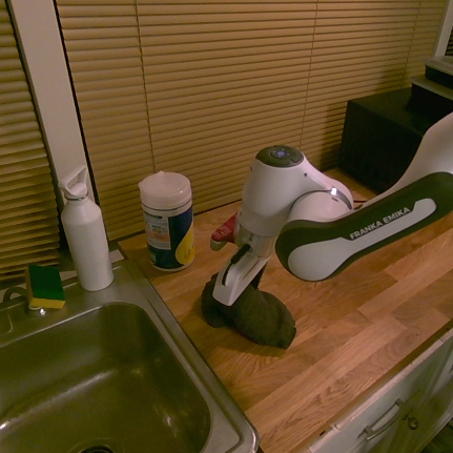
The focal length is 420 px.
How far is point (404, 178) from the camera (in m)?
0.527
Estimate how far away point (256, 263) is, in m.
0.735
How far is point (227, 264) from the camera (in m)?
0.673
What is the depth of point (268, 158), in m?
0.615
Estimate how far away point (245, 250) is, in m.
0.680
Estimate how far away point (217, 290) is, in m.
0.691
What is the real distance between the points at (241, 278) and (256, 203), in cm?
12.9
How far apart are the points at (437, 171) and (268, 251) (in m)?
0.306
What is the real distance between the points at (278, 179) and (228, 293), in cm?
21.2
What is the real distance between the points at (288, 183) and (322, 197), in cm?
5.4
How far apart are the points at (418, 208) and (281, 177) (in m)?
0.197
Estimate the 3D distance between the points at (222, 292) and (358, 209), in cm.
28.1
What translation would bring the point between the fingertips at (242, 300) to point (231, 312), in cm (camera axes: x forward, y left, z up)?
-4.8, 1.5, -1.3
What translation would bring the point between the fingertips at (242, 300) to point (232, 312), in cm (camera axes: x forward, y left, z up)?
-5.1, 1.3, -1.2
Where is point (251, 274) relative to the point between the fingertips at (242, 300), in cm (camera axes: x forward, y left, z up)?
-10.4, -2.7, 6.7
